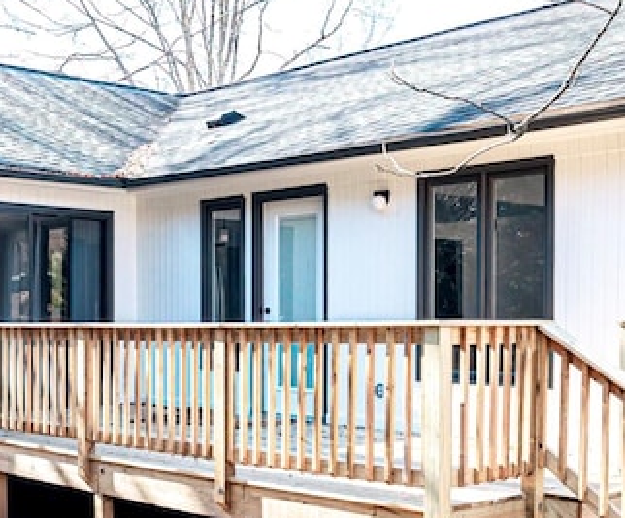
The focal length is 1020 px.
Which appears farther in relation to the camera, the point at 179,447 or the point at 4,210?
the point at 4,210

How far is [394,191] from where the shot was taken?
8.23 meters

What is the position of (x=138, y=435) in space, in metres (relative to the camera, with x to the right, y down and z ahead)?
(-1.09, 1.11, 6.35)

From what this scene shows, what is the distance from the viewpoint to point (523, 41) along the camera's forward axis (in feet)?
30.9

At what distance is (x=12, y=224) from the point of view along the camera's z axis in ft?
32.8

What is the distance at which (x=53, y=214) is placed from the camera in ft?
32.2

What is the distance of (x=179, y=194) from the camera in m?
10.1

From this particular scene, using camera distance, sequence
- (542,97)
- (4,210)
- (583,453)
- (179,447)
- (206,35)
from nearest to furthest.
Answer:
1. (583,453)
2. (179,447)
3. (542,97)
4. (4,210)
5. (206,35)

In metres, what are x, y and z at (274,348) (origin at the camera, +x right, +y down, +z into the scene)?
(-0.21, 0.49, 5.60)

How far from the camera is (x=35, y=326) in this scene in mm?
7182

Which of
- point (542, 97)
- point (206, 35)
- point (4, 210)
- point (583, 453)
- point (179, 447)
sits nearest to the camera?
point (583, 453)

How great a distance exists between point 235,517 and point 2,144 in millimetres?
5165

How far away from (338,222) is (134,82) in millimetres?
15352

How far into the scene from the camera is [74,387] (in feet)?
22.4

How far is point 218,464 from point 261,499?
1.09 ft

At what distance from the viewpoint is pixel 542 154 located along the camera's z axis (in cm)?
732

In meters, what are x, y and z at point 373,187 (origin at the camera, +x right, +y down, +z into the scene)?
(0.49, -0.59, 8.40)

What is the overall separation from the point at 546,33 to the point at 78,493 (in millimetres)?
5846

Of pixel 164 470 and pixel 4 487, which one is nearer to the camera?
pixel 164 470

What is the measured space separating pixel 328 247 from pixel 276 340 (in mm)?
3188

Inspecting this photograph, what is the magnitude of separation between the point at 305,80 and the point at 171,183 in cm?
265

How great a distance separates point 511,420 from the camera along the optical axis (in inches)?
205

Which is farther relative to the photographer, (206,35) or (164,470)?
(206,35)
